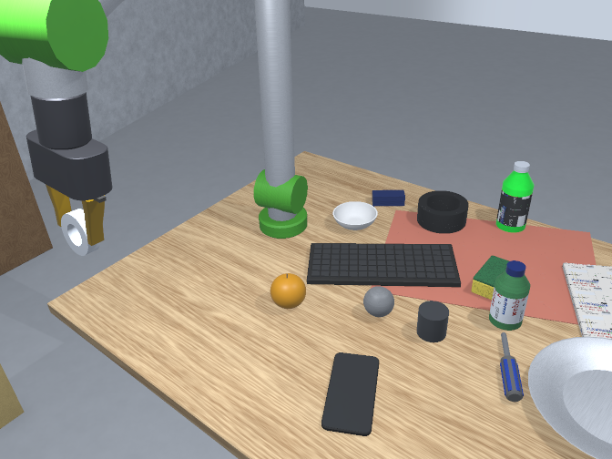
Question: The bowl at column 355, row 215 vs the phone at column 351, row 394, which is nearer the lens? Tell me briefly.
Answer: That's the phone.

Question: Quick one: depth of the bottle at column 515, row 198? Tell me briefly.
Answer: About 1.21 metres from the camera.

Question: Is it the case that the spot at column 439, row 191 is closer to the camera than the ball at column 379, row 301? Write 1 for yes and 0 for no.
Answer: 0

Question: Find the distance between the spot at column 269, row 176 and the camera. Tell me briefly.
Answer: I'd say 1.22 metres.

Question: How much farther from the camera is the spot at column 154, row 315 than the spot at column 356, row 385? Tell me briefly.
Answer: About 0.17 metres.

